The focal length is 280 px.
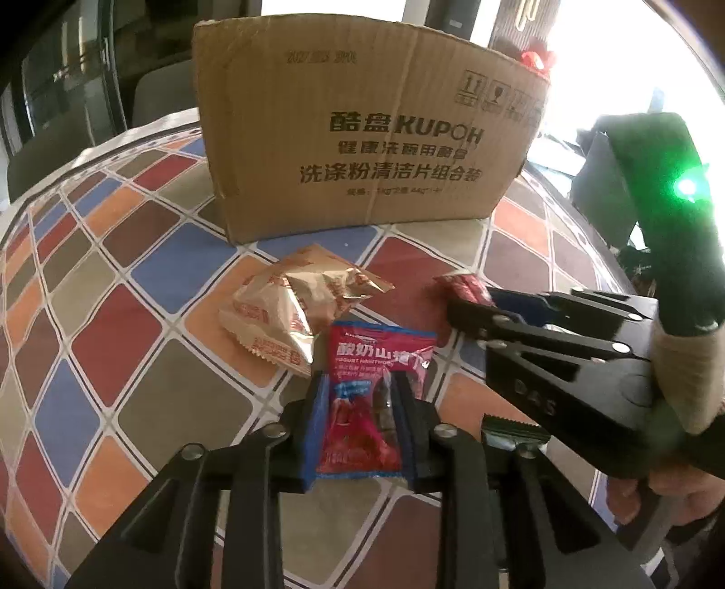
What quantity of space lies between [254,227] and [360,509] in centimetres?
17.6

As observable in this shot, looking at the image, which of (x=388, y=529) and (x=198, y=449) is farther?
(x=388, y=529)

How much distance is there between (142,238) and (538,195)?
45.3cm

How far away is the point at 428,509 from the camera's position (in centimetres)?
10.9

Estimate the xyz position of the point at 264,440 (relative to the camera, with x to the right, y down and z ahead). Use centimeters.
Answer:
(-2.8, 3.9, 7.2)

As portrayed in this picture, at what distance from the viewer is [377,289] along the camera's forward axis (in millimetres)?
128

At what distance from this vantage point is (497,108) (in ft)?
0.418

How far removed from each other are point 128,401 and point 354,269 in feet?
0.492

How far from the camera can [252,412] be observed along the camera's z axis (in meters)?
0.126

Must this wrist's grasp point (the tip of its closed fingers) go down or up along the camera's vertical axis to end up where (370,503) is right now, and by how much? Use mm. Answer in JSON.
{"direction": "down", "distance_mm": 58}

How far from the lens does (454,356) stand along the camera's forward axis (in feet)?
0.518

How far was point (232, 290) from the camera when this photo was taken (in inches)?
6.35

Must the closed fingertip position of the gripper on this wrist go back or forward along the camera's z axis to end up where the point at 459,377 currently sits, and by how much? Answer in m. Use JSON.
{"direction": "forward", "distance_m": 0.020}

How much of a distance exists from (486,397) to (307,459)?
0.117 metres

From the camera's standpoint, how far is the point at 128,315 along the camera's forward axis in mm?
139

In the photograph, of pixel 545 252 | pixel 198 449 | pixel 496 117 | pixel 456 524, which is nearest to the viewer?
pixel 456 524

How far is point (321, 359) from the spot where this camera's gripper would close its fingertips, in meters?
0.022

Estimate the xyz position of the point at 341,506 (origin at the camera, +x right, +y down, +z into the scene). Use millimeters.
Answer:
(-8, 93, 107)

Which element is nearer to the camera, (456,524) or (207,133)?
(456,524)

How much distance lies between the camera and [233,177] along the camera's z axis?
0.131 metres

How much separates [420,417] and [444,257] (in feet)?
0.466

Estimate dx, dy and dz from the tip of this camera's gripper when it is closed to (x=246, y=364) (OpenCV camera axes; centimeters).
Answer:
(-6.0, -0.5, 0.8)

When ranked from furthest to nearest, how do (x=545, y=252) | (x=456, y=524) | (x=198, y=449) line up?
(x=545, y=252)
(x=198, y=449)
(x=456, y=524)

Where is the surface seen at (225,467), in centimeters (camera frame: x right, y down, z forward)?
(-3.9, 4.7, 6.6)

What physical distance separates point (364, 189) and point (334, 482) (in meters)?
0.170

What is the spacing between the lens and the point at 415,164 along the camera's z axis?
16.1 centimetres

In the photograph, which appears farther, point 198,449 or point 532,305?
point 532,305
